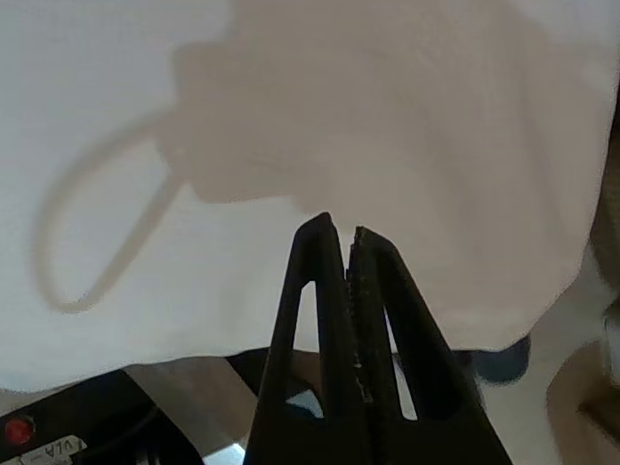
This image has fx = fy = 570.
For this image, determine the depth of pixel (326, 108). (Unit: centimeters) 19.7 cm
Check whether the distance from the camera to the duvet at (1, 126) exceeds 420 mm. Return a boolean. False
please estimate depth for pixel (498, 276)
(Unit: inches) 10.1 in
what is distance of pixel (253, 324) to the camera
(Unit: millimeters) 258 mm
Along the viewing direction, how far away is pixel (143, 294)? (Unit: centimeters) 23.5 cm
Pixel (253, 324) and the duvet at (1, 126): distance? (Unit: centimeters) 12.8 cm
